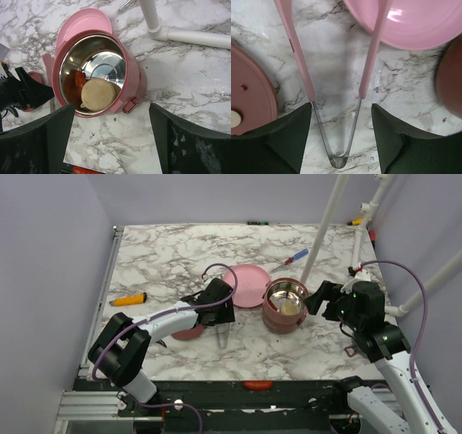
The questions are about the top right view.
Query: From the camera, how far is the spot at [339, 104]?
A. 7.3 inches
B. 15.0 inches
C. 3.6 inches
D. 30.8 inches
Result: A
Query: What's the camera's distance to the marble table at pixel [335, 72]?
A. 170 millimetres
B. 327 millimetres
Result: A
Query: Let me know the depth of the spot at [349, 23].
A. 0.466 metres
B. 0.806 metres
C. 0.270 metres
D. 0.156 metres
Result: D
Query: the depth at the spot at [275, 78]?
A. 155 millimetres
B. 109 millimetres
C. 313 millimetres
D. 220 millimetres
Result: A
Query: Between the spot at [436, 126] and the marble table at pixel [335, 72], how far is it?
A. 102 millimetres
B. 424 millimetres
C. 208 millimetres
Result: C
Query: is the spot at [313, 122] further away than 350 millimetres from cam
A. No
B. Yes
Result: A
